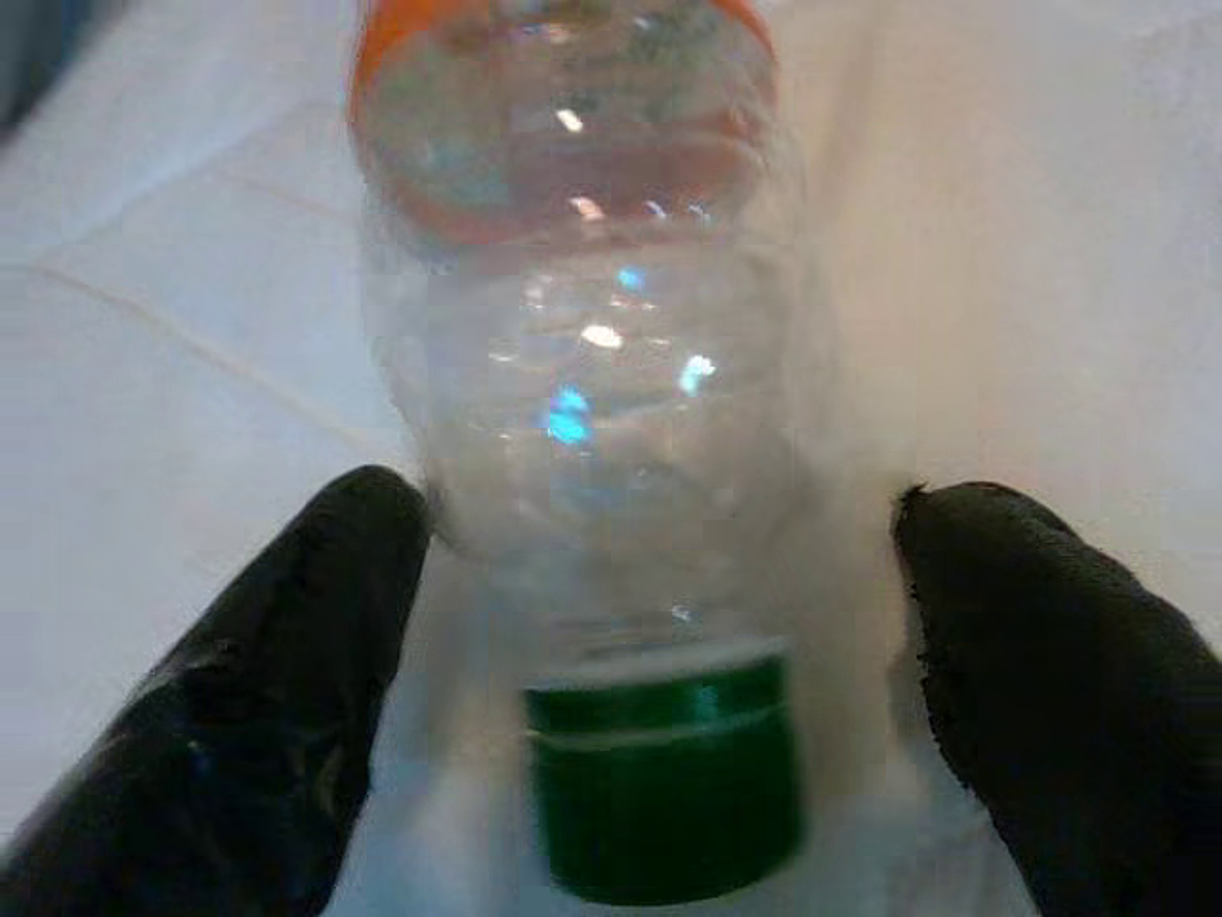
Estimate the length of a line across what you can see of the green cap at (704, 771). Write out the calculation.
Real size ~ 3.1 cm
Edges: (533, 795), (799, 759)
Size in pixels = sqrt((799 - 533)**2 + (795 - 759)**2) = 268 px
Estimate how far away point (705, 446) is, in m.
0.088
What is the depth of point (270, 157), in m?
0.137
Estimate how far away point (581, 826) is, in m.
0.082
